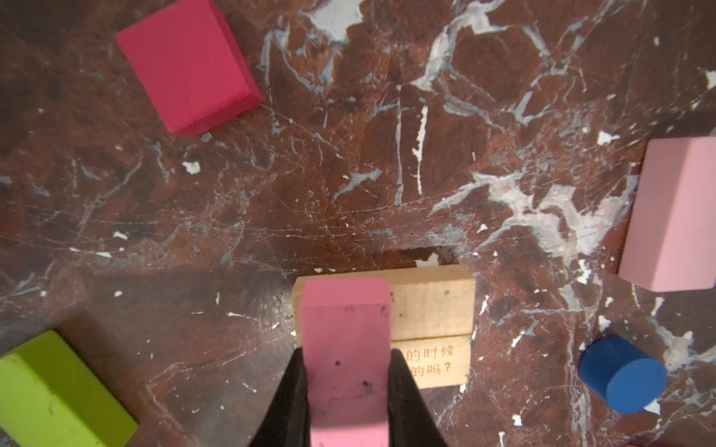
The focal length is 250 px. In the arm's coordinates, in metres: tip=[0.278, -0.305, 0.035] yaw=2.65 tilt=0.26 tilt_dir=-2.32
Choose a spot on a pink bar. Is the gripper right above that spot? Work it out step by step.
Pink bar: pixel (344, 306)
Where the gripper would land: (354, 368)
Offset right in the image ≈ -0.004 m
Offset up in the image ≈ 0.030 m
Image right, in the arm's axes = (cos(yaw), sin(yaw)) = (cos(2.65), sin(2.65)) = (-0.882, 0.472)
Image up, in the arm's axes = (-sin(yaw), cos(yaw)) = (-0.472, -0.882)
Move = offset right × image right + offset up × image up = -0.004 × (-0.882, 0.472) + 0.030 × (-0.472, -0.882) = (-0.011, -0.028) m
New position = tip + move = (0.278, -0.305) + (-0.011, -0.028) = (0.267, -0.333) m
Length of the move = √((-0.011)² + (-0.028)²) = 0.030 m
Lined up (within 0.02 m)? 0.030 ≥ 0.02, so no
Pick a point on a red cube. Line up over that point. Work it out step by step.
Red cube: pixel (180, 47)
Where the gripper would land: (354, 368)
Offset right in the image ≈ -0.054 m
Offset up in the image ≈ 0.103 m
Image right, in the arm's axes = (cos(yaw), sin(yaw)) = (cos(2.65), sin(2.65)) = (-0.882, 0.472)
Image up, in the arm's axes = (-sin(yaw), cos(yaw)) = (-0.472, -0.882)
Move = offset right × image right + offset up × image up = -0.054 × (-0.882, 0.472) + 0.103 × (-0.472, -0.882) = (-0.001, -0.116) m
New position = tip + move = (0.278, -0.305) + (-0.001, -0.116) = (0.277, -0.421) m
Length of the move = √((-0.001)² + (-0.116)²) = 0.116 m
Lined up to begin with (within 0.02 m)? 0.116 ≥ 0.02, so no
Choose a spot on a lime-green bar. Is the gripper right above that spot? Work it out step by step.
Lime-green bar: pixel (58, 407)
Where the gripper would land: (354, 368)
Offset right in the image ≈ -0.124 m
Offset up in the image ≈ -0.023 m
Image right, in the arm's axes = (cos(yaw), sin(yaw)) = (cos(2.65), sin(2.65)) = (-0.882, 0.472)
Image up, in the arm's axes = (-sin(yaw), cos(yaw)) = (-0.472, -0.882)
Move = offset right × image right + offset up × image up = -0.124 × (-0.882, 0.472) + (-0.023) × (-0.472, -0.882) = (0.120, -0.038) m
New position = tip + move = (0.278, -0.305) + (0.120, -0.038) = (0.398, -0.343) m
Length of the move = √(0.120² + (-0.038)²) = 0.126 m
Lined up (within 0.02 m)? 0.126 ≥ 0.02, so no
